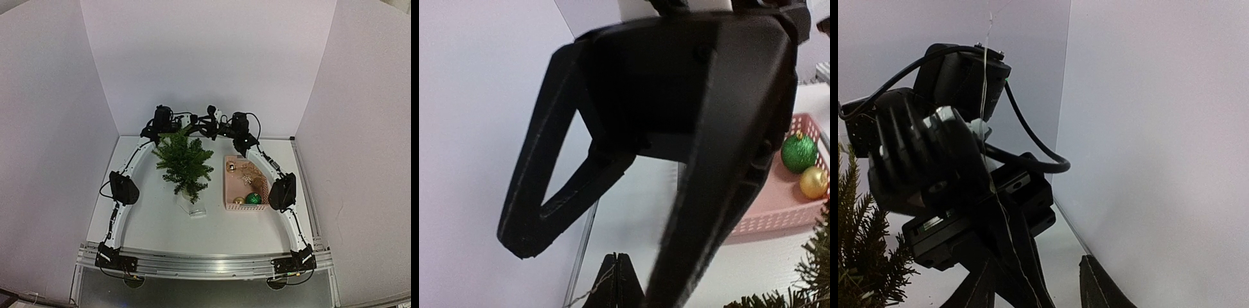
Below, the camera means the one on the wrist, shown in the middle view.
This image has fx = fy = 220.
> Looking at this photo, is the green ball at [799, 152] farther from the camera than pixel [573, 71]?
yep
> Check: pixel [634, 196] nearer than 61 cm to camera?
yep
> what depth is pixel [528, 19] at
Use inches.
16.1 in
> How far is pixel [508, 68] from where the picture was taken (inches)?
13.8 in
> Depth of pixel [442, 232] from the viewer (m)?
0.201 m
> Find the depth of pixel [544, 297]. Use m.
0.324 m
